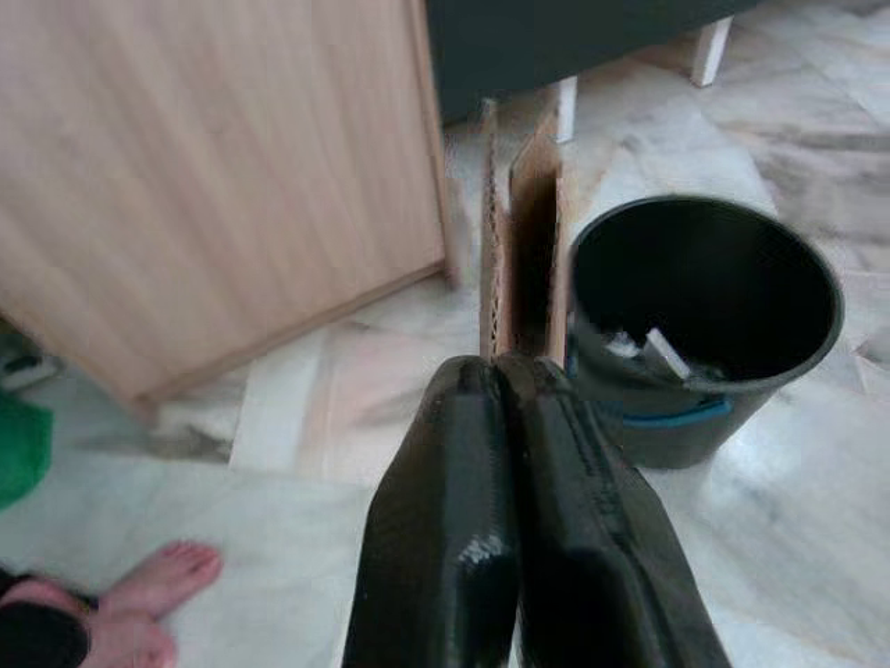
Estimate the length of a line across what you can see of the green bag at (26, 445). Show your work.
Real span ≈ 13.9 cm
Opposite edges: (26, 404), (26, 494)
Span in pixels = 494 - 404 = 90 px
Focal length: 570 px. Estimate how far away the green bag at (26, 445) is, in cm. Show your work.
Distance from the camera = focal length * real span / span in pixels = 570 * 13.9 / 90 = 88.0 cm
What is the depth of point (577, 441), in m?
0.067
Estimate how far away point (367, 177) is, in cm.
73.8
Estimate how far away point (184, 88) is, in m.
0.559
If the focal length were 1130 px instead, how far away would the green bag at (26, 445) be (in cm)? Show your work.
Distance from the camera = focal length * real span / span in pixels = 1130 * 13.9 / 90 = 174.5 cm
